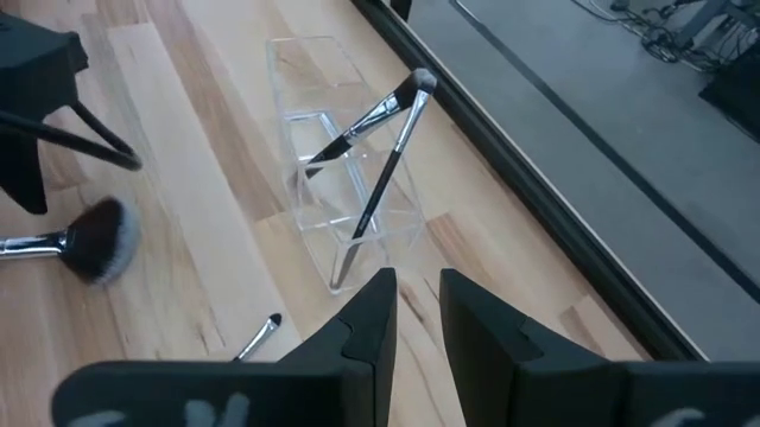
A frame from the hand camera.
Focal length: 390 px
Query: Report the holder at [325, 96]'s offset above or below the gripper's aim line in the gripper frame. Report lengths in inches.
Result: up 1.3 in
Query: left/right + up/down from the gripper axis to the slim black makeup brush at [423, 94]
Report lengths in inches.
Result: right 0.6 in / up 1.7 in
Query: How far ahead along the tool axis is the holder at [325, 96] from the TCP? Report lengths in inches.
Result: ~11.8 in
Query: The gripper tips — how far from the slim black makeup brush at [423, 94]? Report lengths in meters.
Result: ~0.158 m
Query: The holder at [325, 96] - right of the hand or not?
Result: no
